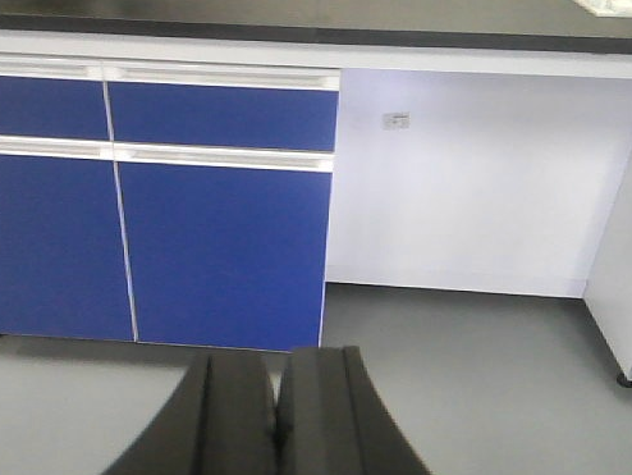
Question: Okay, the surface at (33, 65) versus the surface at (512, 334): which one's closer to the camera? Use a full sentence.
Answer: For the surface at (33, 65) versus the surface at (512, 334), closer to the camera is the surface at (33, 65).

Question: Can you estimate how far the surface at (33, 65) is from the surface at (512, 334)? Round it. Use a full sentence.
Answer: The surface at (33, 65) lies at a distance from the surface at (512, 334) of about 4 feet.

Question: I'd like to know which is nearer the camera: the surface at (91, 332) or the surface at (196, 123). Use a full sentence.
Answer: Of the surface at (196, 123) and the surface at (91, 332), the one nearer the lens is the surface at (196, 123).

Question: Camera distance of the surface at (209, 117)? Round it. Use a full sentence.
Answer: The picture puts the surface at (209, 117) at a depth of 3 feet.

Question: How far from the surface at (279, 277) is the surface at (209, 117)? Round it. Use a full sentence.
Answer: The distance from the surface at (209, 117) to the surface at (279, 277) is 1 foot.

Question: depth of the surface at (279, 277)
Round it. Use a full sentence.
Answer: In this image, the depth of the surface at (279, 277) is roughly 4 feet.

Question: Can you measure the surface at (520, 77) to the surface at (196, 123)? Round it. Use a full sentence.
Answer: Measured in 3D, the distance from the surface at (520, 77) to the surface at (196, 123) is 2 feet.

